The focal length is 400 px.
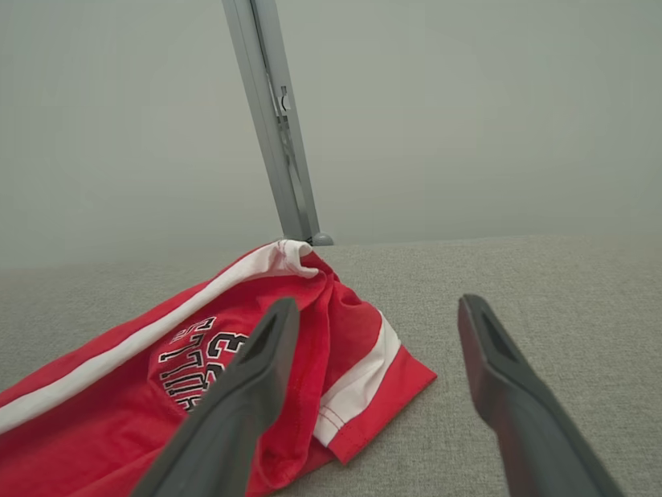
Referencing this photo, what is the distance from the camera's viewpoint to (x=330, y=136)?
687mm

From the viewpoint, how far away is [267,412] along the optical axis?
85mm

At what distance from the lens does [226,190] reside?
768 millimetres

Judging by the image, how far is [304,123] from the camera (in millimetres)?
684

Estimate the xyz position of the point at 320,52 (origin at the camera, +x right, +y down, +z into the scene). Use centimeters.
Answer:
(-1.5, -29.7, 62.5)

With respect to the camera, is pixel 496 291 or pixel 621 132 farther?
pixel 621 132

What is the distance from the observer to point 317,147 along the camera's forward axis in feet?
2.302

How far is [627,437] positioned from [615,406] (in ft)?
0.069

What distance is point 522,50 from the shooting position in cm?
56.1

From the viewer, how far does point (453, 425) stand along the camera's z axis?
0.222m

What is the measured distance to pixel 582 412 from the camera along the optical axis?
0.700 feet

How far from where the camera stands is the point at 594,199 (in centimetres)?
64.0

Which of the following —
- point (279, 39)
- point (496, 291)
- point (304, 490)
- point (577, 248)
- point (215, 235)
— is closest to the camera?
point (304, 490)

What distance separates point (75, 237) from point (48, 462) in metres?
0.785

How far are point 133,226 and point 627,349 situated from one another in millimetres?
854

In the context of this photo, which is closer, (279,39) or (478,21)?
(478,21)

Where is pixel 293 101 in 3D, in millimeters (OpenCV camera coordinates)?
(-60, -238, 671)

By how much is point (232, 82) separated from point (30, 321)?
0.446m

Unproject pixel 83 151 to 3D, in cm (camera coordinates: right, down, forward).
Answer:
(-45.1, -17.6, 77.8)

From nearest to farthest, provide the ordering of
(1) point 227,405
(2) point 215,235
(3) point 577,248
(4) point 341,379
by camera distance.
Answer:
1. (1) point 227,405
2. (4) point 341,379
3. (3) point 577,248
4. (2) point 215,235

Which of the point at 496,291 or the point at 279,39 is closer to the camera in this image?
the point at 496,291

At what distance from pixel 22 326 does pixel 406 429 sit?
384 millimetres

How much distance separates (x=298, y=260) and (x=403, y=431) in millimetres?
117
